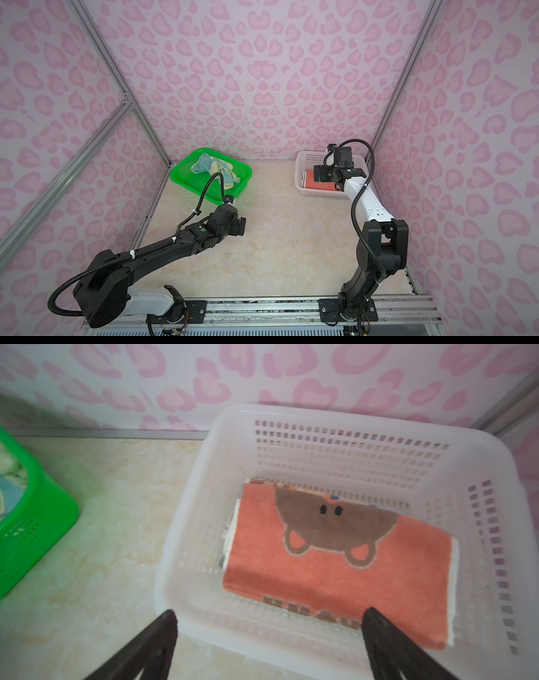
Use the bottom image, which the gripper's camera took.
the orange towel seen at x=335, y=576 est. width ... 13.8 cm
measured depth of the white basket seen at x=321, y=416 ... 24.2 cm
